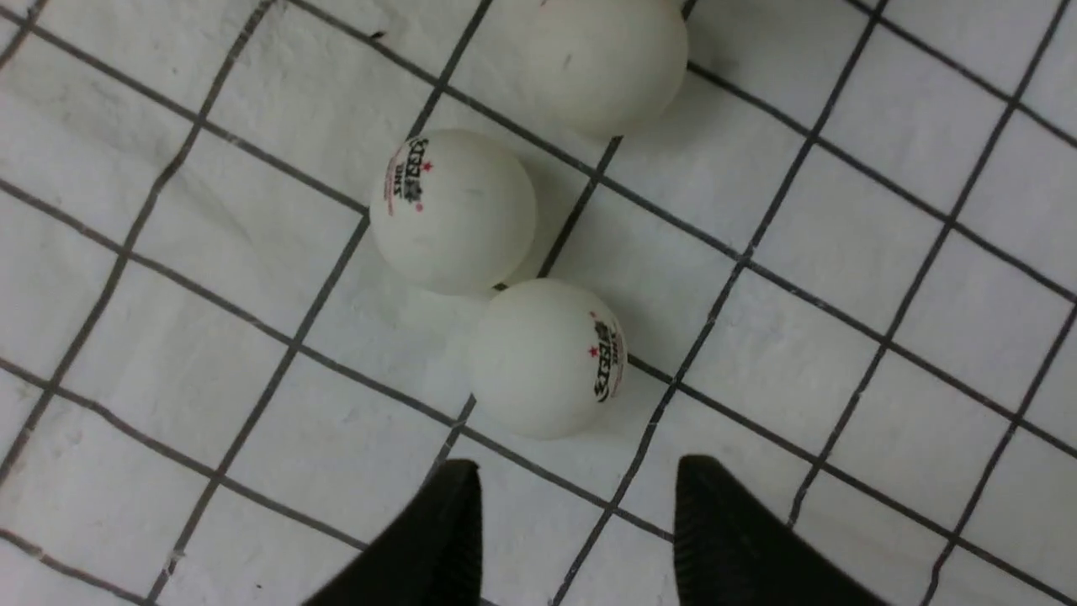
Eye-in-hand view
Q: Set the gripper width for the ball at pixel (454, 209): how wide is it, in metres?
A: 0.036
